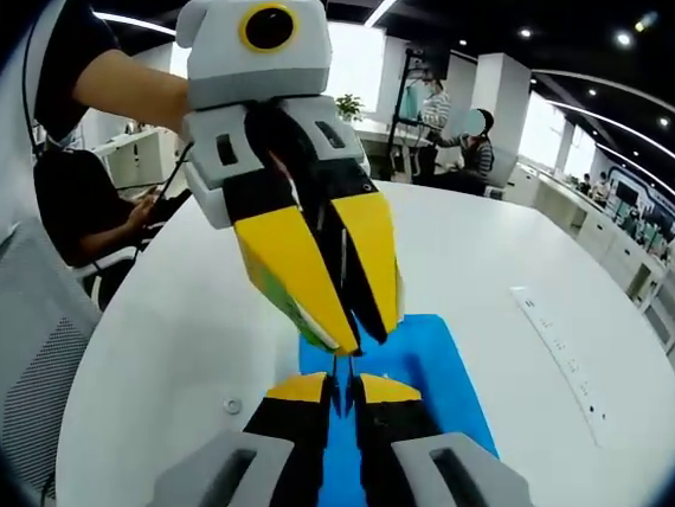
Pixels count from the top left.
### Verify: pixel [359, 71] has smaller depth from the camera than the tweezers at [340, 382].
no

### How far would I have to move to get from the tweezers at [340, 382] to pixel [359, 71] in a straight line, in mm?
4459 mm

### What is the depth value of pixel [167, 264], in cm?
29.2 cm

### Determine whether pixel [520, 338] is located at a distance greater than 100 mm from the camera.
yes

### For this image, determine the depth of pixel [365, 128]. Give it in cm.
206.6 cm

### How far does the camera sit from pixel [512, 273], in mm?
365 mm

